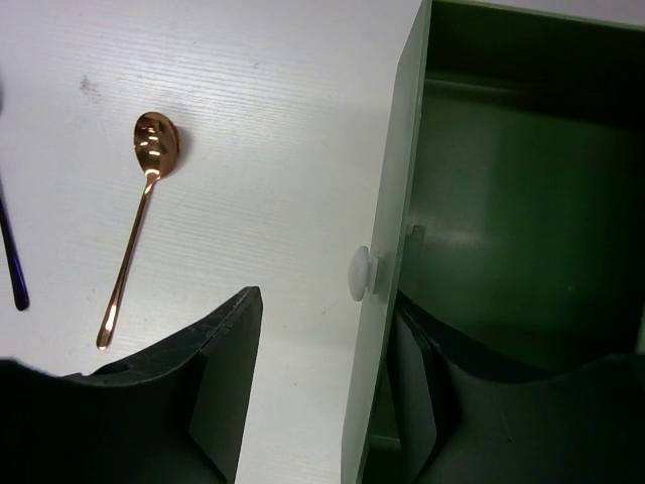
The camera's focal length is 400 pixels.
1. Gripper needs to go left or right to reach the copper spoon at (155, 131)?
left
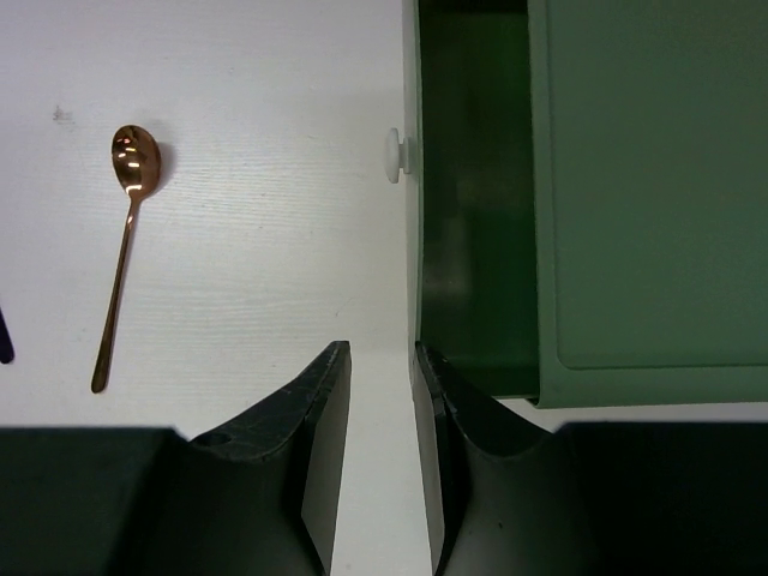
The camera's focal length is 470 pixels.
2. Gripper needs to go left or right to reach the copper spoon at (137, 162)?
left
